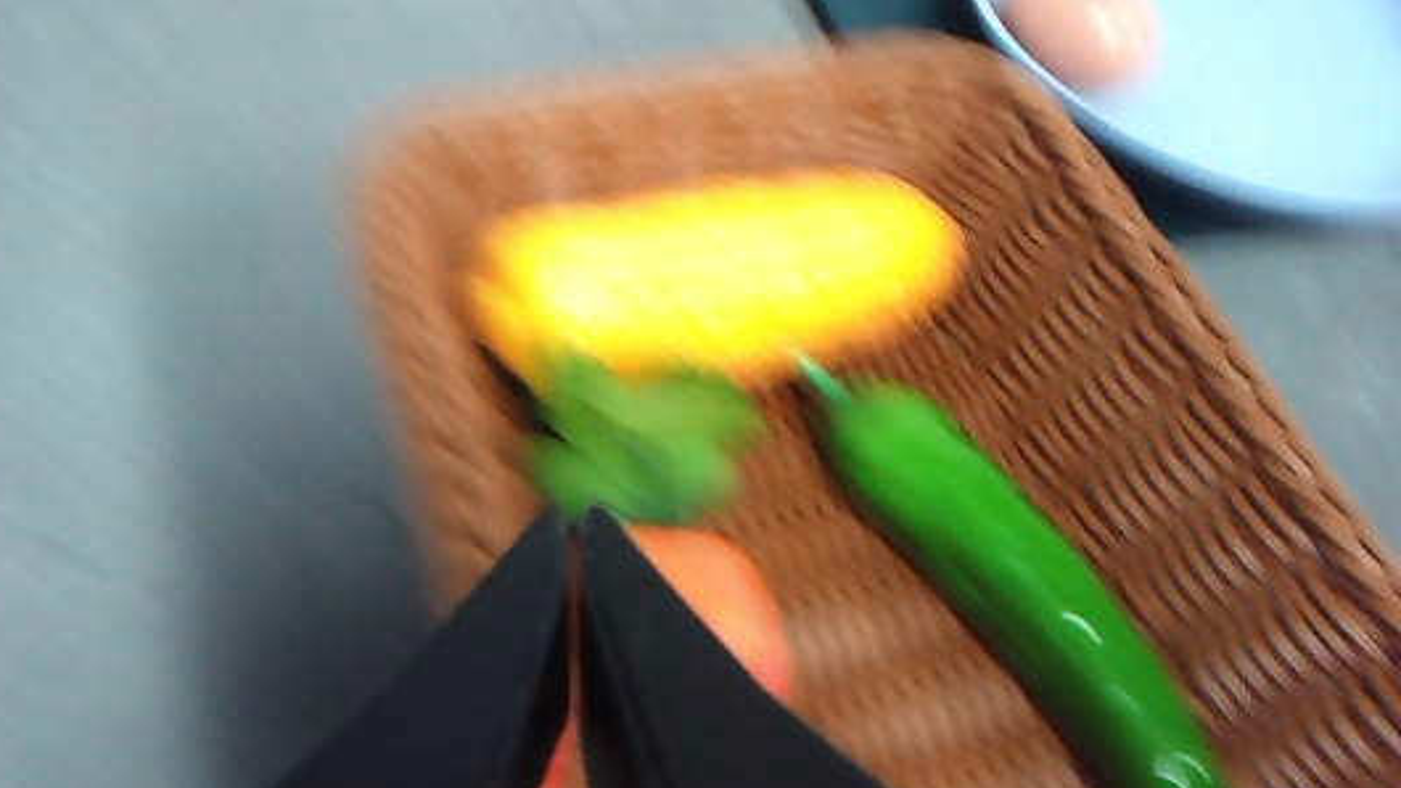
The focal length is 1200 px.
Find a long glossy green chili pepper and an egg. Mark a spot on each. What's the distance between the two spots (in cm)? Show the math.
Long glossy green chili pepper: pixel (915, 474), depth ≈ 28.1 cm
Egg: pixel (1074, 1), depth ≈ 42.7 cm
Offset across the image ≈ 17.0 cm
Depth offset = 42.7 − 28.1 = 14.6 cm
Straight-line distance = √(offset across the image² + depth offset²) = √(17.0² + 14.6²) = 22.4 cm
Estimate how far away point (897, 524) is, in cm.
28.5
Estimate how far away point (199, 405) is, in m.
0.322
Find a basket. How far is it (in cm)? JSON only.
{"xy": [1079, 355], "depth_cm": 31.4}
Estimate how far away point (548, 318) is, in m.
0.280
